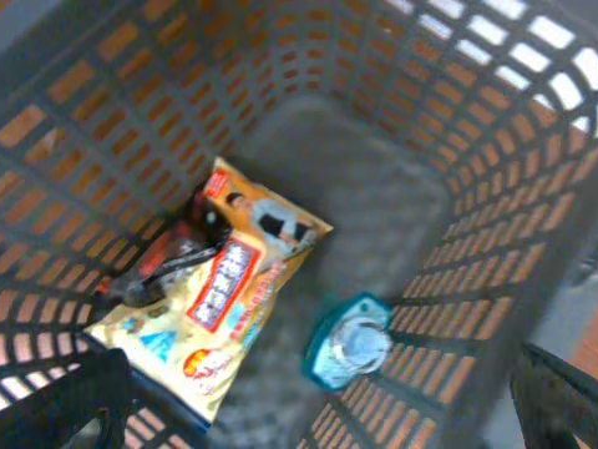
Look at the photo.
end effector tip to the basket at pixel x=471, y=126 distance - 317 mm
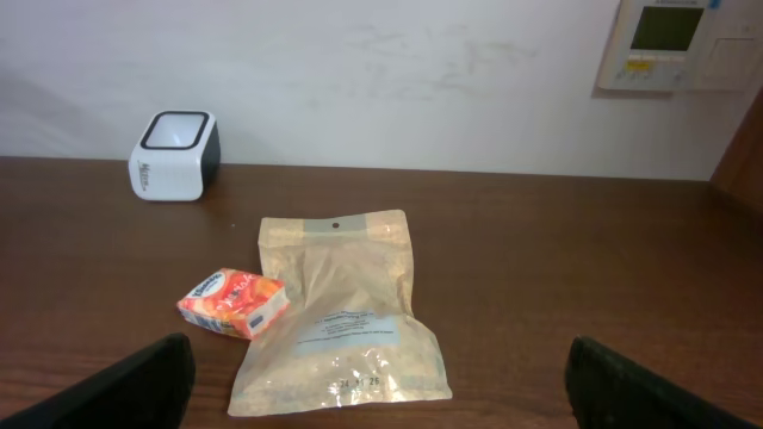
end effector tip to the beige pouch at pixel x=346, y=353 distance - 181 mm
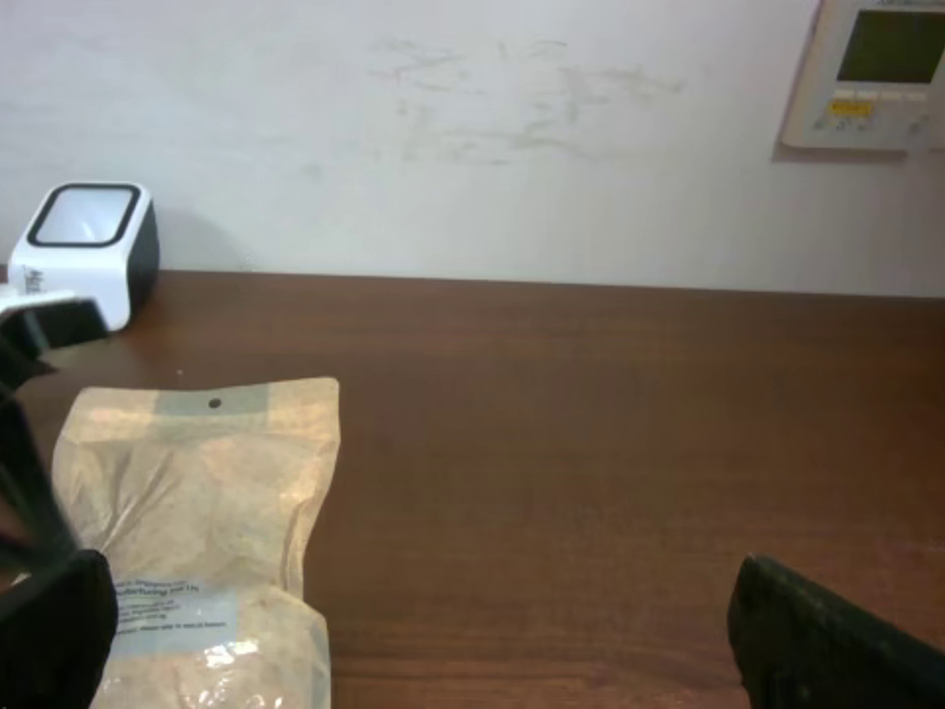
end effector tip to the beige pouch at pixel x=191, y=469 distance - 271 mm
